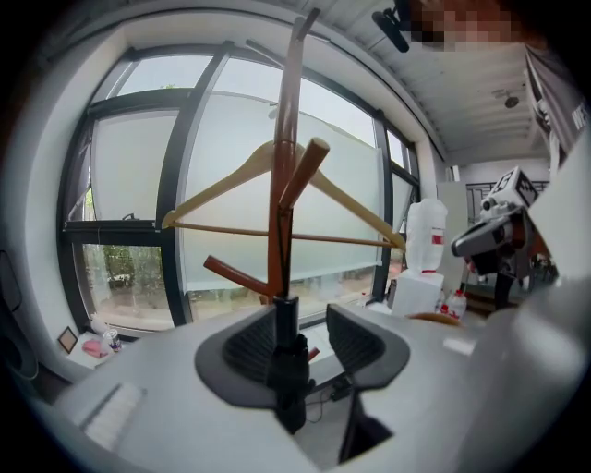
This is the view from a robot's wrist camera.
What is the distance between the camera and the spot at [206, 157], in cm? Approx. 65.2 cm
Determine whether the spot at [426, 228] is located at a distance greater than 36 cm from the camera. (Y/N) Y
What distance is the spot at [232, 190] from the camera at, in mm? Approx. 735 mm
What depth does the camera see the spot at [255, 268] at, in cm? Approx. 82.7 cm
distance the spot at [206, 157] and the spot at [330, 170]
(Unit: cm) Approx. 84.7 cm
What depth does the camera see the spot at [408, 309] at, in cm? Approx. 69.9 cm
